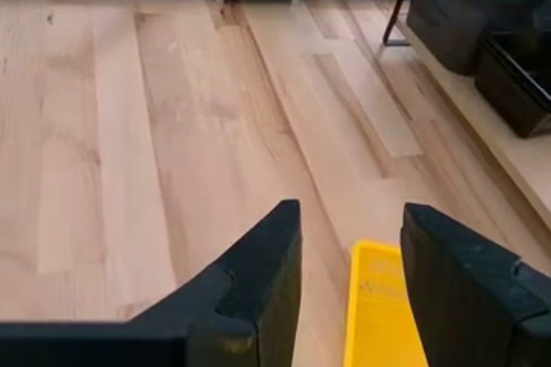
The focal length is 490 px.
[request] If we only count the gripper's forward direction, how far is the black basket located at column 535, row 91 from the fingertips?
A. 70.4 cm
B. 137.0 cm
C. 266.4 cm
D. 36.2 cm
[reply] D
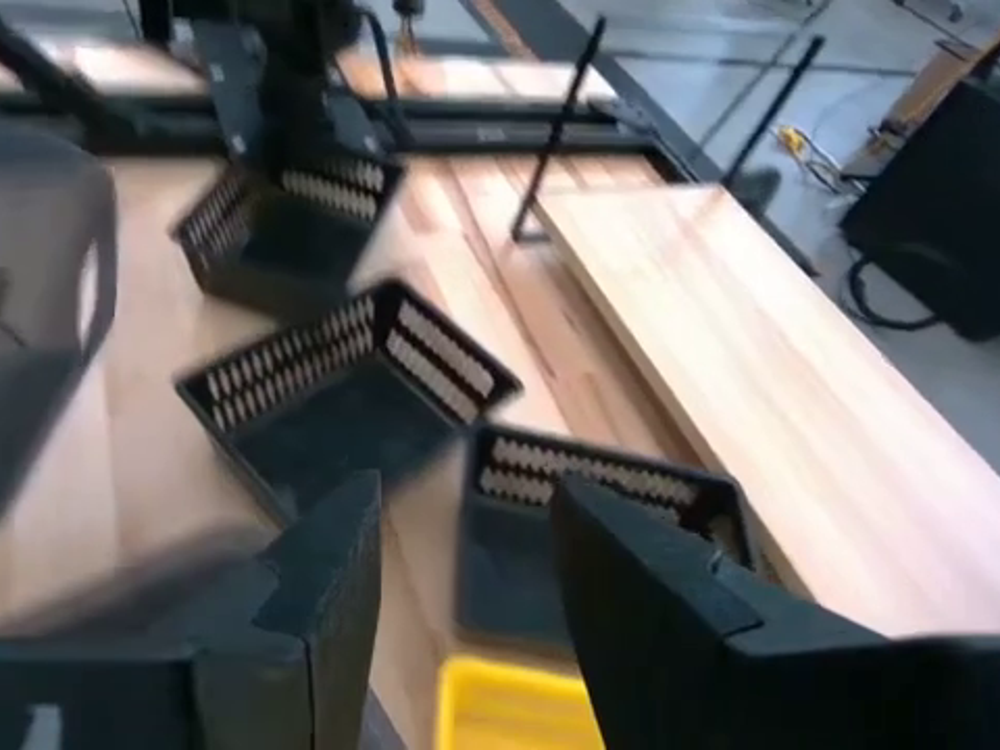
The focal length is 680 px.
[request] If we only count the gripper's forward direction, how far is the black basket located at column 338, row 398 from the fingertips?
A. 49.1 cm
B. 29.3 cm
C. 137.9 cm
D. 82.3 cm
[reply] B
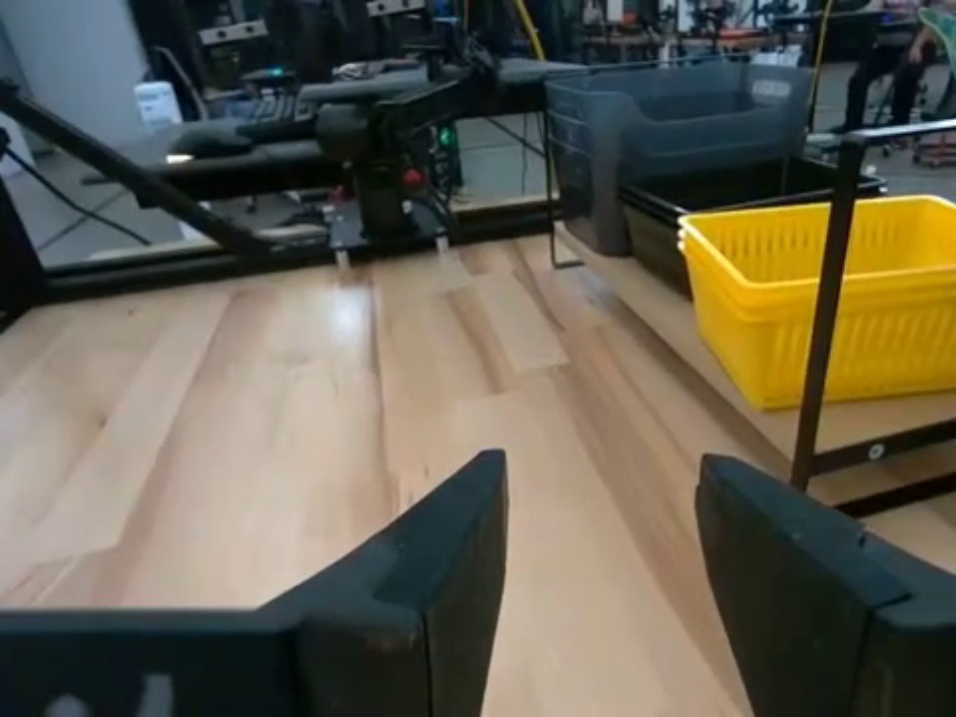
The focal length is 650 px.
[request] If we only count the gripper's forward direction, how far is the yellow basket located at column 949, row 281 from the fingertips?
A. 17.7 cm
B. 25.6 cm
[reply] A
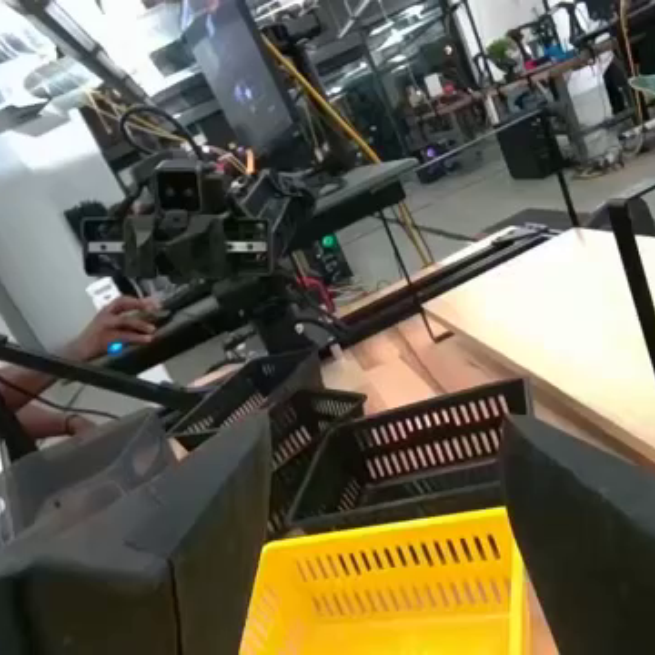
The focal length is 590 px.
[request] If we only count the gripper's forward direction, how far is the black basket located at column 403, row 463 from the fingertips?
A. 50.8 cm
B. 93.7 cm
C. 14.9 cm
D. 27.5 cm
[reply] D
